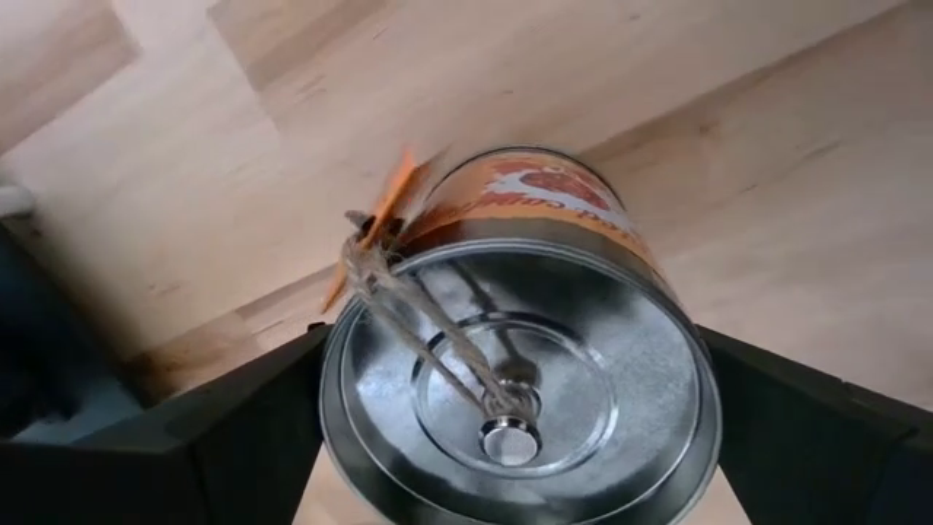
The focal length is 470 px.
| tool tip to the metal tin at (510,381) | 2.3 centimeters |
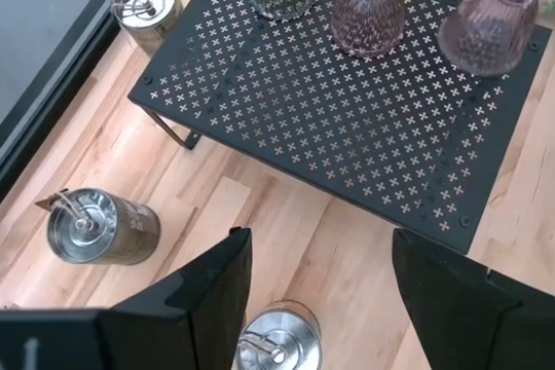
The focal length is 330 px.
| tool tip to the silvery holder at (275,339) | 21.2 centimeters |
